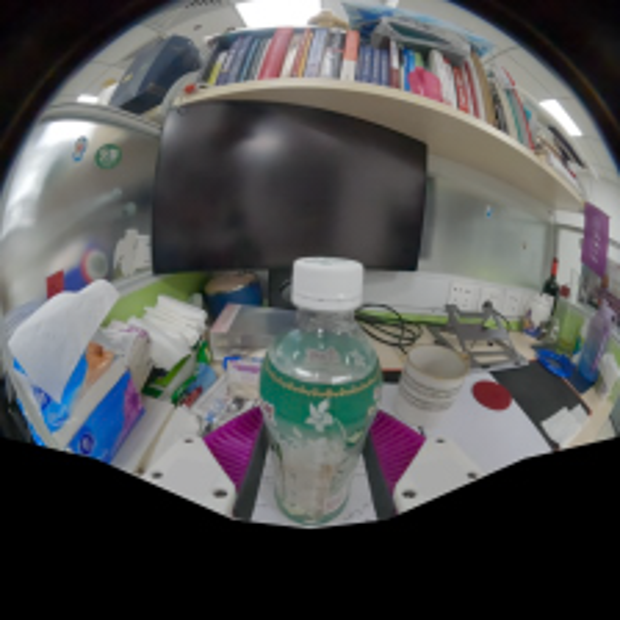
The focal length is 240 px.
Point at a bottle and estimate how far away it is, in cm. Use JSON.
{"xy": [322, 380], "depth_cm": 9.4}
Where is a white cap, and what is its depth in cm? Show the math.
Pixel: (333, 286)
Edge pixels: (294, 283), (361, 283)
Span in the image = 361 − 294 = 67 px
Actual span ≈ 2.7 cm
Distance = focal length × actual span ÷ span in the image = 240 × 2.7 ÷ 67 = 9.7 cm
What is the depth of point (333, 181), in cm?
39.7
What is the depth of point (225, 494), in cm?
6.4
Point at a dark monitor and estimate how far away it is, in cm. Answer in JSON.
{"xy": [239, 184], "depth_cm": 35.3}
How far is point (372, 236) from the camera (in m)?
0.46
